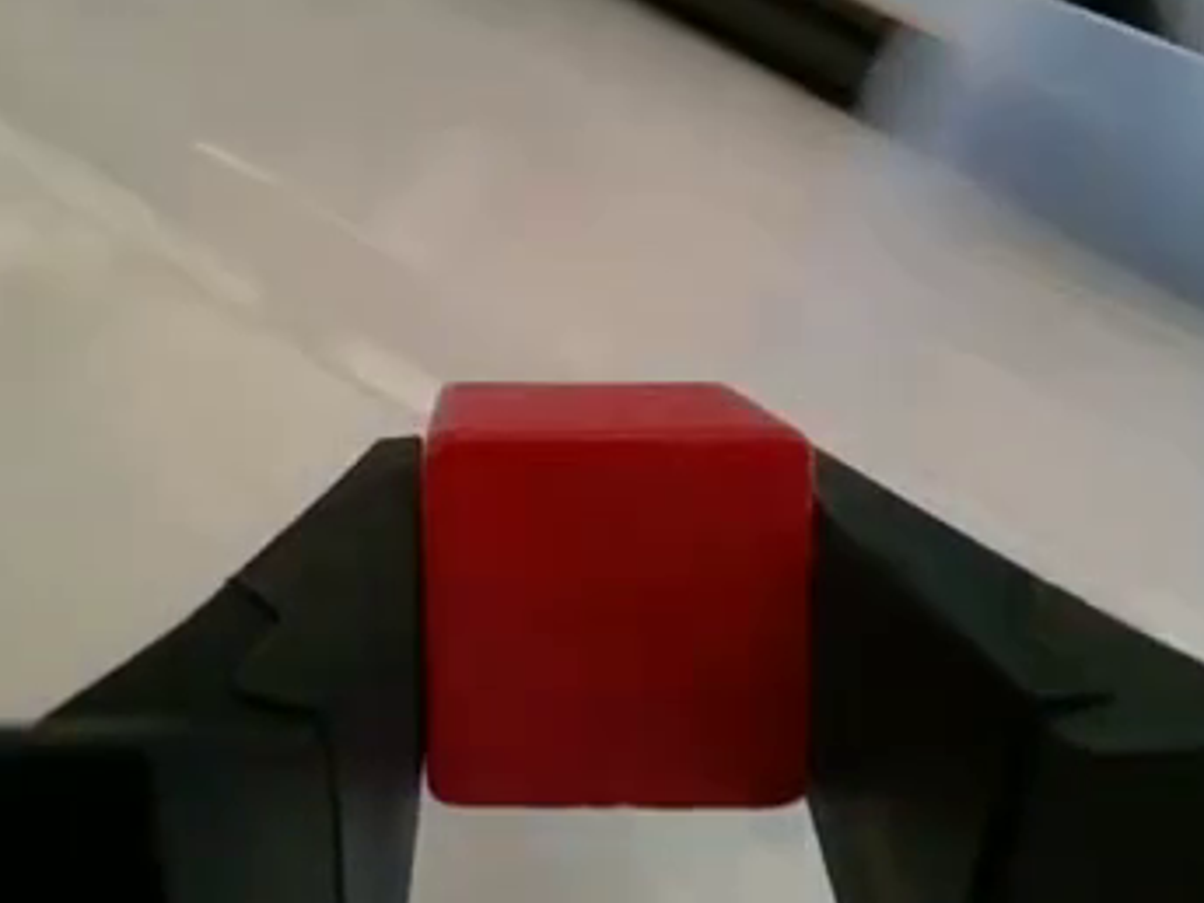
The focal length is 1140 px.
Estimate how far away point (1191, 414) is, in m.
0.266
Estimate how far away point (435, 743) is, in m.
0.086
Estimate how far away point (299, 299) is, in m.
0.295
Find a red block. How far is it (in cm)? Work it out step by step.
Location: (614, 491)
Endpoints: (425, 596), (806, 596)
Span in the image = 806 - 425 = 381 px
Real span ≈ 2.9 cm
Depth = focal length × real span / span in the image = 1140 × 2.9 / 381 = 8.7 cm
